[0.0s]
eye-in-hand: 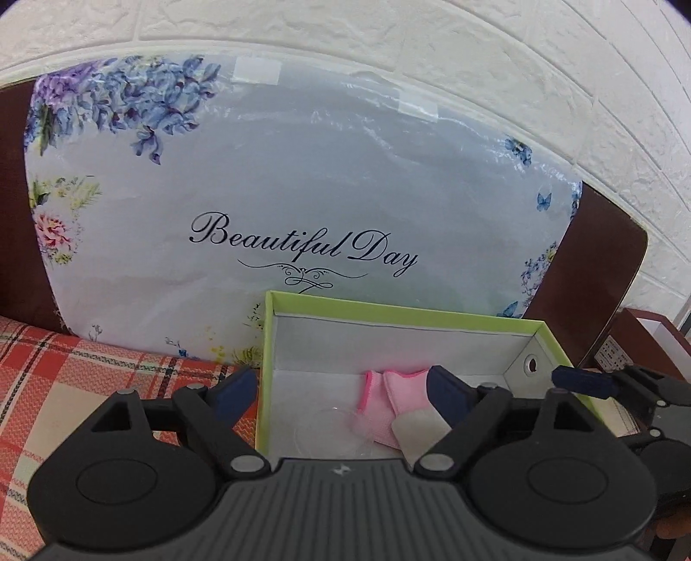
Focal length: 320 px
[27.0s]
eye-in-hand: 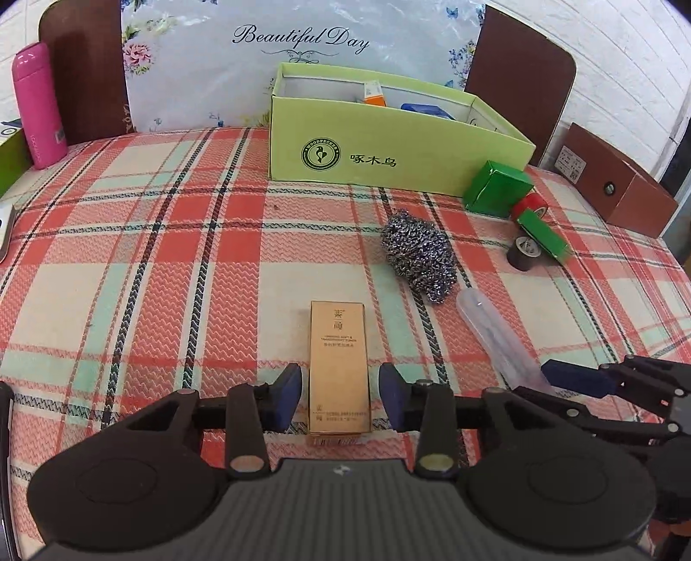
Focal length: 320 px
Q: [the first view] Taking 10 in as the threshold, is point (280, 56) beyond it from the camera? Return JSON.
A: {"value": false}
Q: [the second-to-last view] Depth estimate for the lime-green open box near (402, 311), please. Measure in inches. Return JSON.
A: {"value_in": 10.0}
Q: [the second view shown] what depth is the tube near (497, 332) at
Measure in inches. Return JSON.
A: {"value_in": 8.7}
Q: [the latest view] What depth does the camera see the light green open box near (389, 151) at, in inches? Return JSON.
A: {"value_in": 11.1}
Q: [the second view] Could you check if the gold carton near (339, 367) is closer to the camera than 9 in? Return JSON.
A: {"value": true}
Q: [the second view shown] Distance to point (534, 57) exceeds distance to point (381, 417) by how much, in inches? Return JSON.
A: {"value_in": 6.4}
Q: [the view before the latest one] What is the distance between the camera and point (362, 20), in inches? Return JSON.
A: {"value_in": 6.3}
